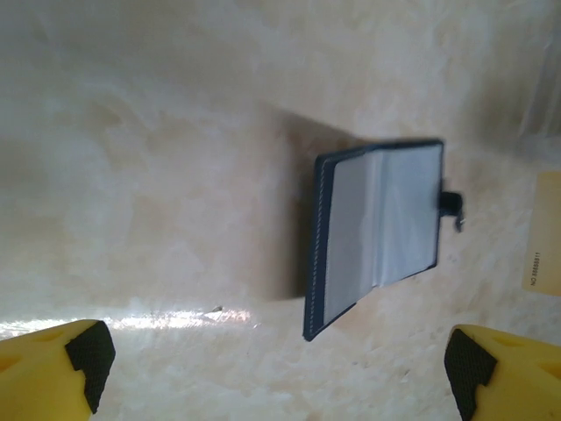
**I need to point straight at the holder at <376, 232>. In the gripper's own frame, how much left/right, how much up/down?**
Right 6.6 cm; down 4.1 cm

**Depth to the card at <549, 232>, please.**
22.7 cm

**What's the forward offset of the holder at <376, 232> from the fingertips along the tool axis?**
13.4 cm

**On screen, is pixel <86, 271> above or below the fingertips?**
Above

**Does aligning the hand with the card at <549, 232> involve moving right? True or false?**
True

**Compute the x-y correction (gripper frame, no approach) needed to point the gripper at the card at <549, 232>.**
Right 18.1 cm; down 3.9 cm

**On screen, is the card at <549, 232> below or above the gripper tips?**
Above

